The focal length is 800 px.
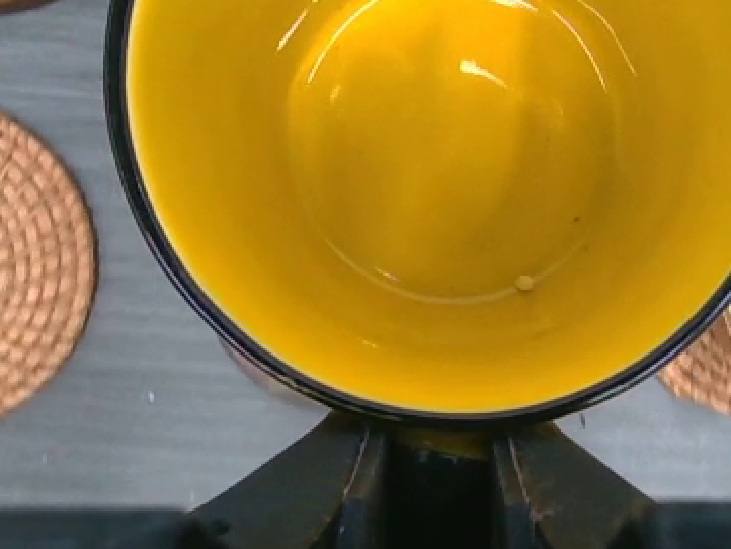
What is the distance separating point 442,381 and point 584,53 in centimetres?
5.9

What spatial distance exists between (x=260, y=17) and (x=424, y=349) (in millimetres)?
55

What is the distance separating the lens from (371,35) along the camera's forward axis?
13.0 centimetres

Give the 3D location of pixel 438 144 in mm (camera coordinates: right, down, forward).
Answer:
(12, -21, 131)

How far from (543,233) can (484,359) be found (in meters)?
0.027

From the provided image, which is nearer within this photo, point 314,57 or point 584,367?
point 584,367

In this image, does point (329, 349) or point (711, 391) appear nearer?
point (329, 349)

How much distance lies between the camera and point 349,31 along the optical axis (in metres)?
0.130

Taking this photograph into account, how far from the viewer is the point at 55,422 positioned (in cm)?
27.1

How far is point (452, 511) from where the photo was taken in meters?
0.107

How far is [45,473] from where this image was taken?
271mm

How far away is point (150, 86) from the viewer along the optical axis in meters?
0.106

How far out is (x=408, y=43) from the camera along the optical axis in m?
0.130

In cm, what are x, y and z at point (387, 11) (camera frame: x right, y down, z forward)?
(0.4, -4.3, 13.0)

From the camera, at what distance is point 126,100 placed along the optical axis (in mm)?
103

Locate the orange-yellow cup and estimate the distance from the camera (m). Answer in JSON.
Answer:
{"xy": [454, 96], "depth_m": 0.130}

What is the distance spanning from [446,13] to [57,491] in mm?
214
